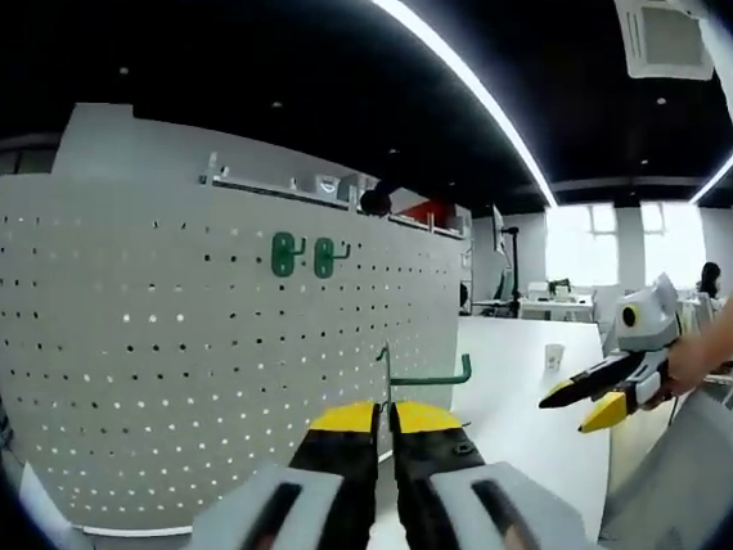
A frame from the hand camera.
* **viewer distance to the white table at (x=531, y=397):** 53.5cm.
* **the spot at (x=583, y=411) z-depth:** 40.3cm.
* **the white table at (x=531, y=397) ↔ the spot at (x=157, y=186) distance:** 78.7cm.
* **camera-to-spot at (x=157, y=186) distance:** 17.2cm.
* **nearer to lens (the spot at (x=367, y=424) / the spot at (x=306, y=336)):** The spot at (x=367, y=424).
* **real distance the spot at (x=306, y=336) to the spot at (x=329, y=199):** 251.7cm.
* **distance the spot at (x=583, y=411) to the spot at (x=367, y=424):** 62.8cm.
* **d(the spot at (x=479, y=399), the spot at (x=484, y=434)):** 17.2cm.
